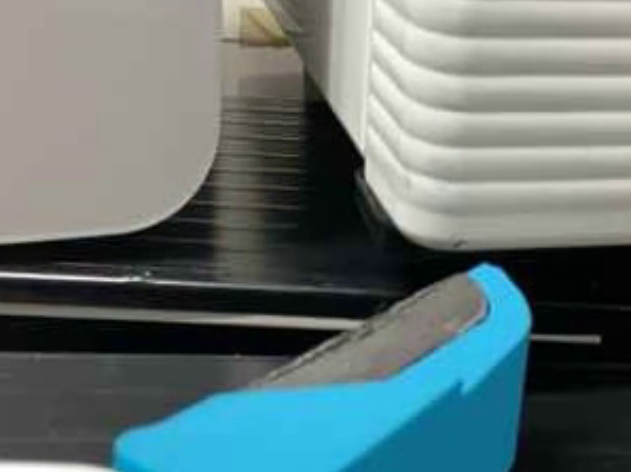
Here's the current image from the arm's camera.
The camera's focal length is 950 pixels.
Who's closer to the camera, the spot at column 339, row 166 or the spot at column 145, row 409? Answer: The nearer one is the spot at column 145, row 409.
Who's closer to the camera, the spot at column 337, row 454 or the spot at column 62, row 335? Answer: The nearer one is the spot at column 337, row 454.
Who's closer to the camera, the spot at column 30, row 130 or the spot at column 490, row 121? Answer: The nearer one is the spot at column 490, row 121.
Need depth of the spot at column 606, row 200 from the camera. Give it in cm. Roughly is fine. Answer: Looks like 25 cm.
